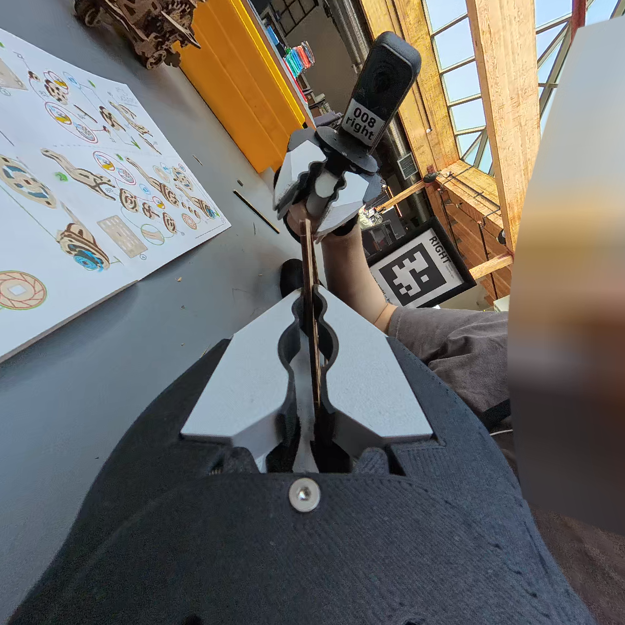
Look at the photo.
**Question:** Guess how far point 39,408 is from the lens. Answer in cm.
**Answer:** 9.6 cm.

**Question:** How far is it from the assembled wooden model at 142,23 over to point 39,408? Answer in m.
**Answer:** 0.330 m.

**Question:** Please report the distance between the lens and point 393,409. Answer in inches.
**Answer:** 2.8 in.

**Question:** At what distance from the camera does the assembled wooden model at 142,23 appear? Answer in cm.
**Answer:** 23.5 cm.

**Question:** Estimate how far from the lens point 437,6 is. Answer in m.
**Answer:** 4.970 m.

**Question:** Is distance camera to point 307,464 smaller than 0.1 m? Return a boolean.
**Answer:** False

